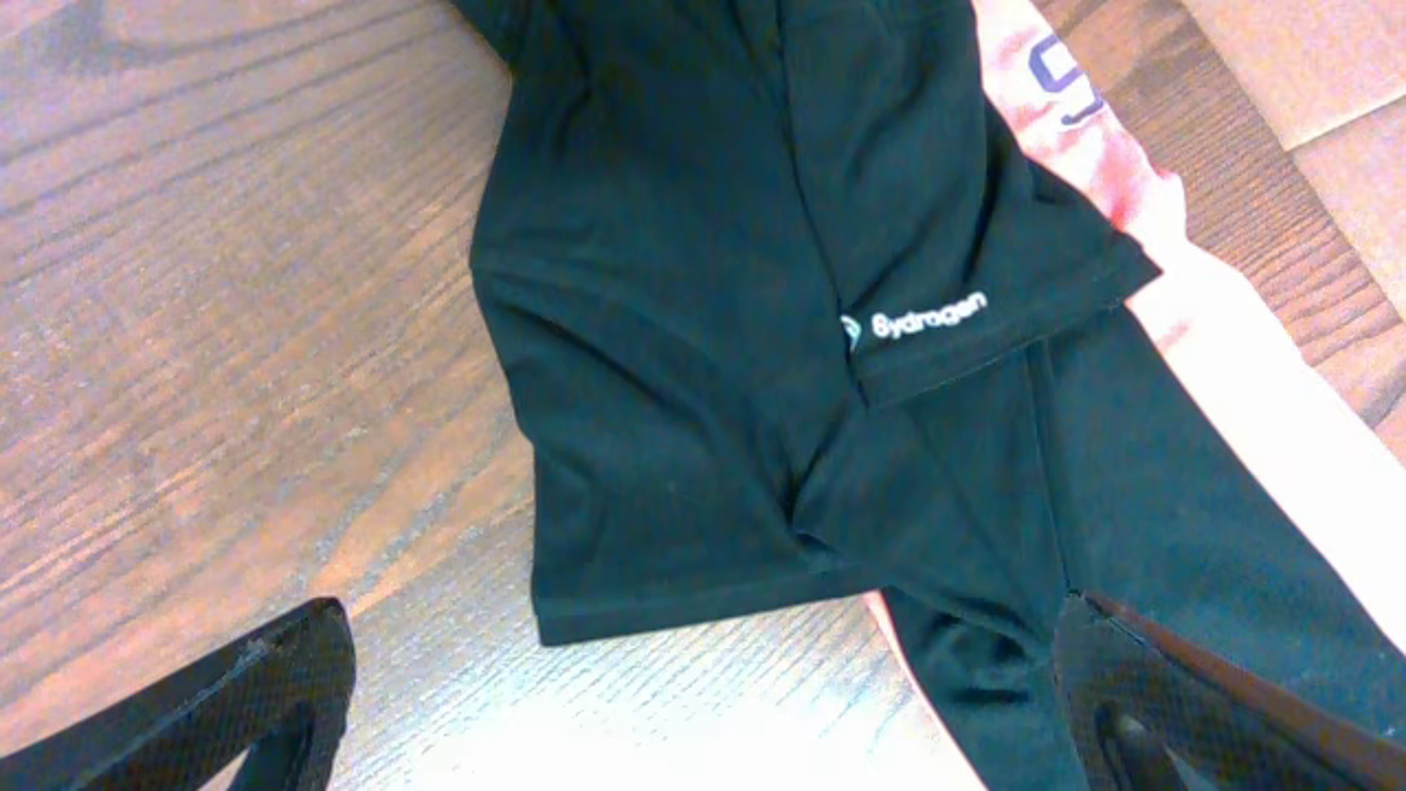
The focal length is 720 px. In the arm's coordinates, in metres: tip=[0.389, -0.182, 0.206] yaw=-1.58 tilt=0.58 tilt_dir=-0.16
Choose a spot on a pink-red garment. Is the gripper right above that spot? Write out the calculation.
Pink-red garment: pixel (1314, 458)
Spot straight below the gripper: (649, 545)
Offset right in the image ≈ 0.313 m
Offset up in the image ≈ 0.041 m
Image right, in the arm's axes = (cos(yaw), sin(yaw)) = (cos(-1.58), sin(-1.58)) = (-0.009, -1.000)
Image up, in the arm's axes = (-sin(yaw), cos(yaw)) = (1.000, -0.009)
Move = offset right · image right + offset up · image up = 0.313 · (-0.009, -1.000) + 0.041 · (1.000, -0.009) = (0.038, -0.313) m
New position = tip + move = (0.389, -0.182) + (0.038, -0.313) = (0.427, -0.495) m
Distance to move = √(0.038² + (-0.313)²) = 0.315 m
Lined up (within 0.02 m)? 0.315 ≥ 0.02, so no
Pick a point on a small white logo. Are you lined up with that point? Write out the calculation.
Small white logo: pixel (890, 328)
Spot straight below the gripper: (649, 545)
Offset right in the image ≈ 0.099 m
Offset up in the image ≈ 0.092 m
Image right, in the arm's axes = (cos(yaw), sin(yaw)) = (cos(-1.58), sin(-1.58)) = (-0.009, -1.000)
Image up, in the arm's axes = (-sin(yaw), cos(yaw)) = (1.000, -0.009)
Move = offset right · image right + offset up · image up = 0.099 · (-0.009, -1.000) + 0.092 · (1.000, -0.009) = (0.091, -0.100) m
New position = tip + move = (0.389, -0.182) + (0.091, -0.100) = (0.480, -0.282) m
Distance to move = √(0.091² + (-0.100)²) = 0.135 m
Lined up (within 0.02 m)? 0.135 ≥ 0.02, so no
